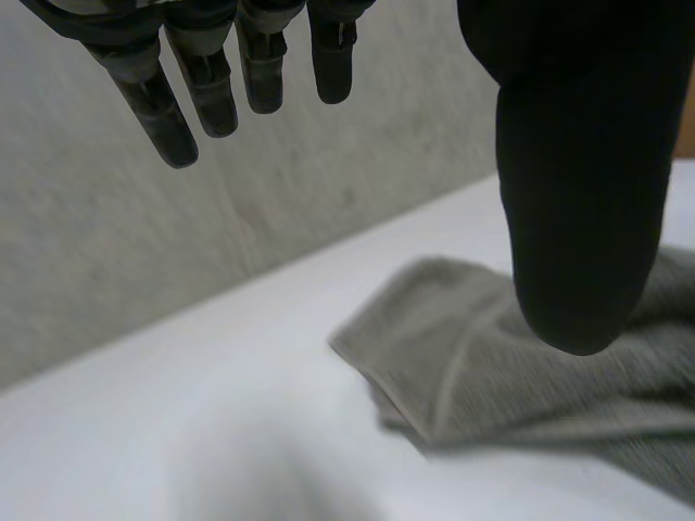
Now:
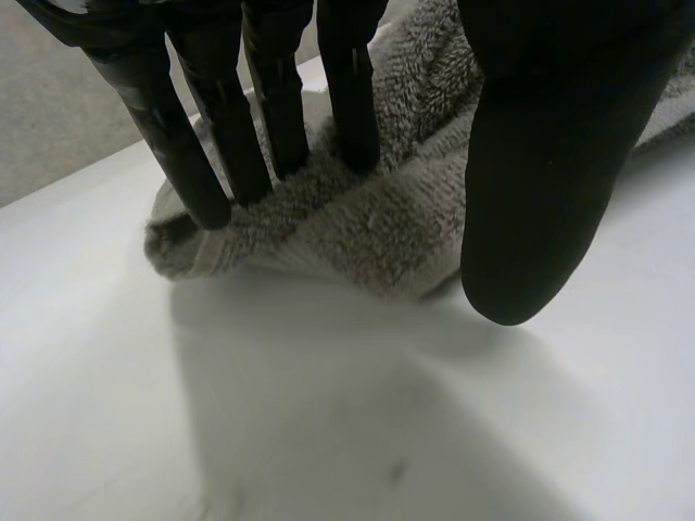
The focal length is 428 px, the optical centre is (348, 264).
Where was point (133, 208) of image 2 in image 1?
[50, 455]
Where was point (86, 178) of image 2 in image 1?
[18, 403]
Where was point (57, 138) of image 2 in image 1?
[0, 357]
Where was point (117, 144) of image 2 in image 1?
[61, 359]
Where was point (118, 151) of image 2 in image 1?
[60, 367]
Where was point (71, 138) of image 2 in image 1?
[14, 356]
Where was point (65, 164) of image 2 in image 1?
[3, 380]
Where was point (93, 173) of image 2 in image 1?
[28, 395]
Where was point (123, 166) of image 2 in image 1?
[58, 391]
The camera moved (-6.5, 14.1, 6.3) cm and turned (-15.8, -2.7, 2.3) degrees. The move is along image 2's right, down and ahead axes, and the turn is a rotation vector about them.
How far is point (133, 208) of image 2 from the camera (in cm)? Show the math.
Match in image 1: (50, 455)
Lens distortion: small
Without the rotation = (50, 455) rotated by (15.8, 2.7, -2.3) degrees = (106, 333)
Shift in y = 333 - 208 = 125 px
Pixels from centre = 333 - 264 = 69 px
Depth = (focal length * move down - pixels from centre * move ahead) / shift = (428 * 14.1 - 69 * 6.3) / 125 = (6034.8 - 434.7) / 125 = 5600.1 / 125 = 44.8 cm
